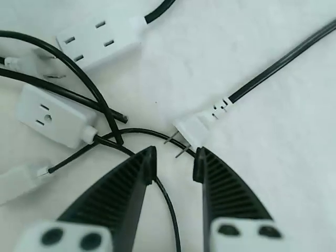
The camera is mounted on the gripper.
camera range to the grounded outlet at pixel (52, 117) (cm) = 17
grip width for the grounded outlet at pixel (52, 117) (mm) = 31
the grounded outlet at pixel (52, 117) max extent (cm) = 5
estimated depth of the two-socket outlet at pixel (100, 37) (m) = 0.16
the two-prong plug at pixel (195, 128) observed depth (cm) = 17
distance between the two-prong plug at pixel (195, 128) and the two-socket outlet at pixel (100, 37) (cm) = 9
